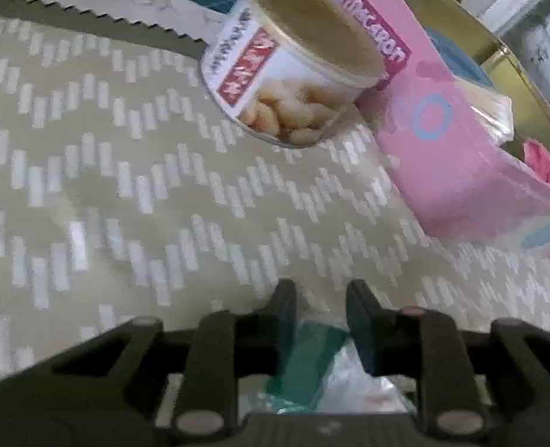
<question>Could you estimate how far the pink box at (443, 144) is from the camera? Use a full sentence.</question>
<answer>In camera coordinates, the pink box at (443, 144) has a depth of 22.5 centimetres.</answer>
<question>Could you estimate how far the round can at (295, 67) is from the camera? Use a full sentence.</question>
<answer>In camera coordinates, the round can at (295, 67) has a depth of 18.0 centimetres.</answer>
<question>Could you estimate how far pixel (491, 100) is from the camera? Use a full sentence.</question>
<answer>In camera coordinates, pixel (491, 100) has a depth of 31.1 centimetres.</answer>
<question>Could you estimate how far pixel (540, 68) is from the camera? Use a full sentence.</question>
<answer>In camera coordinates, pixel (540, 68) has a depth of 53.3 centimetres.</answer>
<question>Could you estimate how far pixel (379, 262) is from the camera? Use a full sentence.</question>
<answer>In camera coordinates, pixel (379, 262) has a depth of 20.9 centimetres.</answer>
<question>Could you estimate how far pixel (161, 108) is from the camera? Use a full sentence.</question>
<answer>In camera coordinates, pixel (161, 108) has a depth of 18.1 centimetres.</answer>
